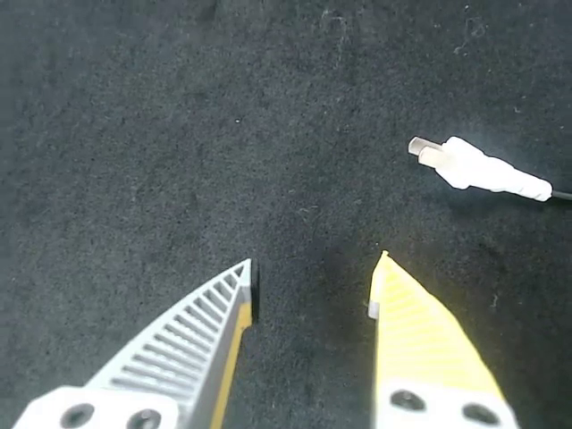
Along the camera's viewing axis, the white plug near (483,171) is 14.9 cm out.
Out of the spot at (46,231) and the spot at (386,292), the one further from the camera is the spot at (46,231).
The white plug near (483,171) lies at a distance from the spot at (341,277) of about 6.5 cm.
